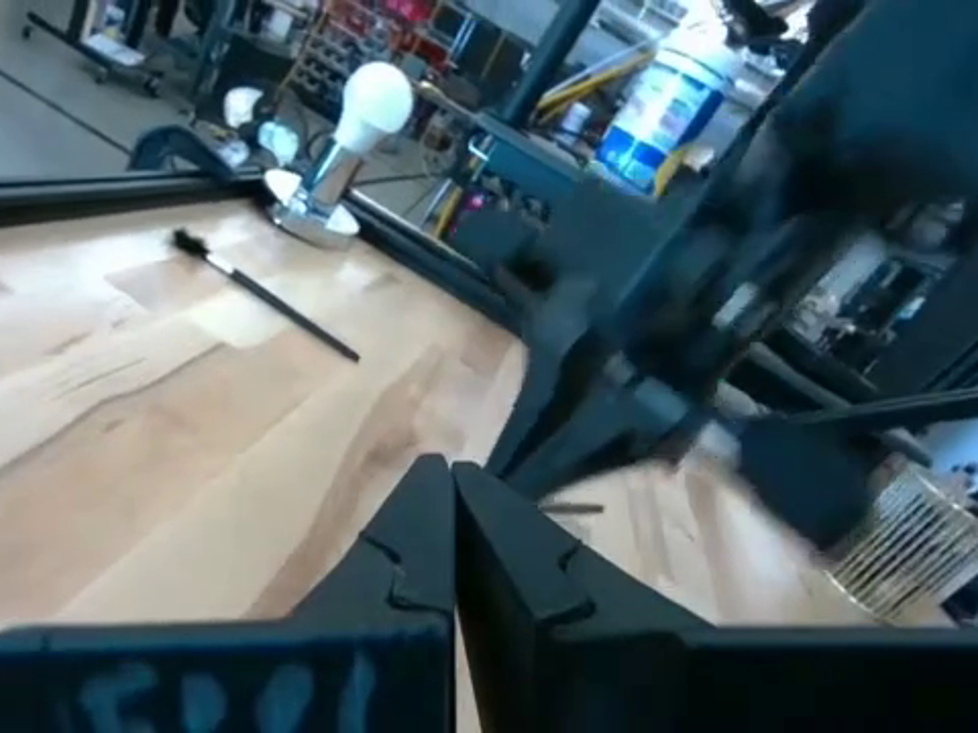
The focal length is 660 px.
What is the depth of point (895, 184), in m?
0.172
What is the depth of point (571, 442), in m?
0.250
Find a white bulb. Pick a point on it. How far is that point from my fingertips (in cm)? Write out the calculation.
Where the fingertips would meet: pixel (458, 487), depth ≈ 11.0 cm
White bulb: pixel (379, 92), depth ≈ 53.9 cm
Ahead = object depth - fingertip depth = 53.9 - 11.0 = 42.9 cm
Right of the fingertips ≈ -2.4 cm
Down from the fingertips ≈ -24.9 cm
Distance = √(ahead² + right² + down²) = √(42.9² + (-2.4)² + (-24.9)²) = 49.7 cm
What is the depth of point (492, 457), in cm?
27.2
